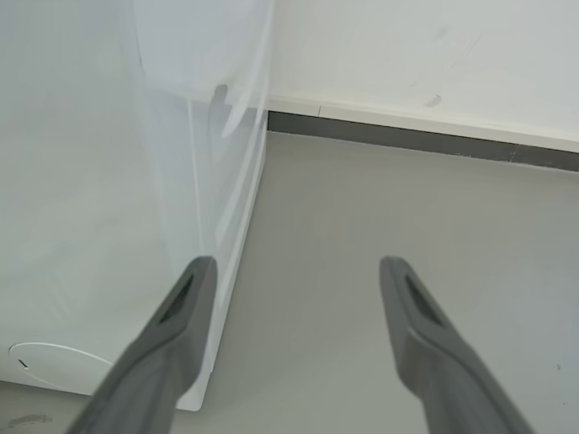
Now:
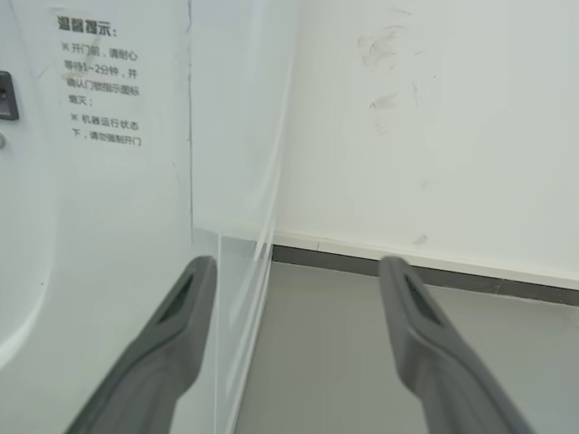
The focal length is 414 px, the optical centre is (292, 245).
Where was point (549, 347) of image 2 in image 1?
[562, 215]
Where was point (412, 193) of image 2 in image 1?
[427, 44]
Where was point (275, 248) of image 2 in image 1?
[270, 114]
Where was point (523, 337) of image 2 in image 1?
[537, 205]
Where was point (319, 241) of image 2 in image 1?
[320, 106]
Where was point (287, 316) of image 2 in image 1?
[286, 187]
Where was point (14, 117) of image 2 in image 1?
out of view
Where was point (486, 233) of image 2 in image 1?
[507, 91]
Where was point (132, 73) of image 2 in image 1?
out of view
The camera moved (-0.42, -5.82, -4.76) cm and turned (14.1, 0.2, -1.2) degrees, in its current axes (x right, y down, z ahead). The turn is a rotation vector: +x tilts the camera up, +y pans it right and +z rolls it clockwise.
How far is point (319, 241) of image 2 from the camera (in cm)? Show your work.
Same point in image 1: (320, 106)
Lens distortion: small
Corrected for the turn = (320, 106) rotated by (-14.1, -0.2, 1.2) degrees = (319, 213)
Parallax in y = 213 - 241 = -28 px
Pixels from centre = 213 - 245 = -32 px
Depth = (focal length · move down - pixels from centre · move ahead) / parallax = (414 · (-5.82) - (-32) · (-4.76)) / (-28) = (-2409.48 - 152.32) / (-28) = -2561.8 / (-28) = 91.5 cm
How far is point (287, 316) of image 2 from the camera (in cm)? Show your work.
Same point in image 1: (286, 187)
Lens distortion: small
Corrected for the turn = (286, 187) rotated by (-14.1, -0.2, 1.2) degrees = (285, 289)
Parallax in y = 289 - 316 = -27 px
Pixels from centre = 289 - 245 = 44 px
Depth = (focal length · move down - pixels from centre · move ahead) / parallax = (414 · (-5.82) - 44 · (-4.76)) / (-27) = (-2409.48 - (-209.44)) / (-27) = -2200.04 / (-27) = 81.5 cm
